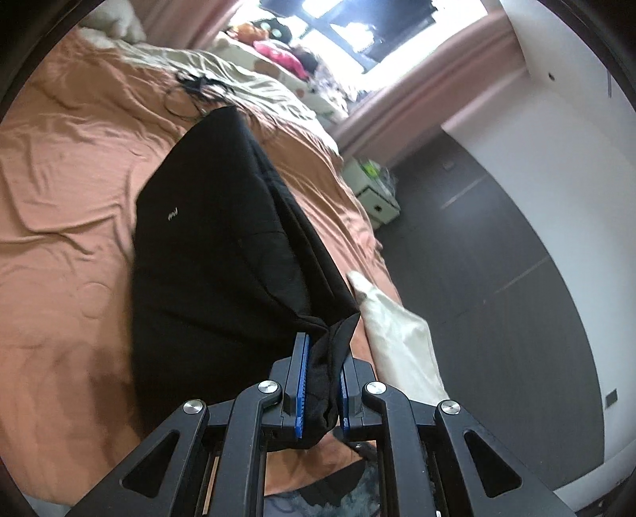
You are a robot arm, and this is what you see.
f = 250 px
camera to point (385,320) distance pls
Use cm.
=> Somewhere near 59 centimetres.
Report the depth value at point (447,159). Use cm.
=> The camera is 153 centimetres from point (447,159).
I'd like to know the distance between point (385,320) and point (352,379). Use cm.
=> That's roughly 53 centimetres.
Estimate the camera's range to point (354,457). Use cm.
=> It's roughly 36 centimetres from the lens.
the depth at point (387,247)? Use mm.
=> Depth: 1792 millimetres.
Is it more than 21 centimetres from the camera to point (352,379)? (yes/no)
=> No.
